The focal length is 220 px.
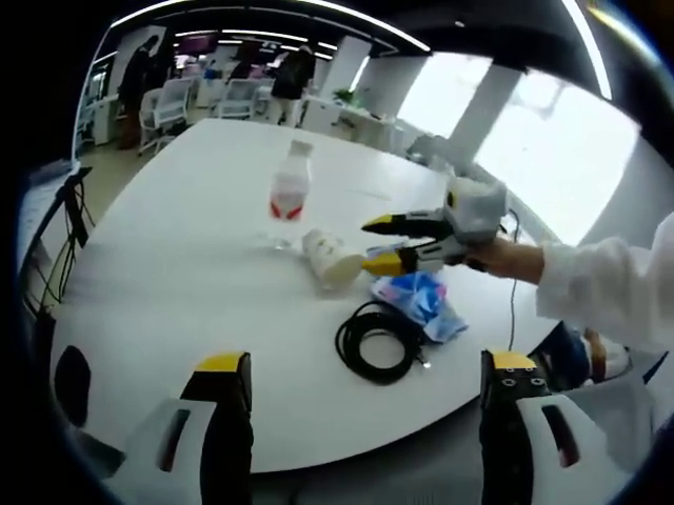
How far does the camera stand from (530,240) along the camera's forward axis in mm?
1385

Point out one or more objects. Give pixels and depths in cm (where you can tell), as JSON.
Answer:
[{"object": "coiled black cable", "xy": [377, 342]}, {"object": "blue snack packet", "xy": [421, 300]}, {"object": "cup", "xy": [333, 259], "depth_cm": 29.5}, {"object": "clear bottle", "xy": [289, 195]}]

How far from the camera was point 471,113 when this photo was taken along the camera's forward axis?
233.1 centimetres

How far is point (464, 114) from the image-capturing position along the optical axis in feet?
7.957

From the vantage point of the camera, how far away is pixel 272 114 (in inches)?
86.34

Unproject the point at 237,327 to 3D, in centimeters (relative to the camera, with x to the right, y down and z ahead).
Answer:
(-14.4, 8.1, 23.1)

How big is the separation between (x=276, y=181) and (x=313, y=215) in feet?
0.601

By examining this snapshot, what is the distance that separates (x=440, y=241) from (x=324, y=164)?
550mm

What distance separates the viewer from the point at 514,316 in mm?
487

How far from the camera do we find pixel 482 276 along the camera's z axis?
563mm

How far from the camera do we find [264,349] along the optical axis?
22.7 cm

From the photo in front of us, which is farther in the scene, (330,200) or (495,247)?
(330,200)

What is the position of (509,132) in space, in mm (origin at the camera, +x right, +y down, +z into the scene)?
(1858, -1572, 1945)

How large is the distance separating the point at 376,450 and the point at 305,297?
22.4 centimetres

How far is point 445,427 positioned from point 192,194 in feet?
1.977

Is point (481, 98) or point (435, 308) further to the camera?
point (481, 98)

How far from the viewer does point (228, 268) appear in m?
0.282

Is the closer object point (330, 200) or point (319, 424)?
point (319, 424)
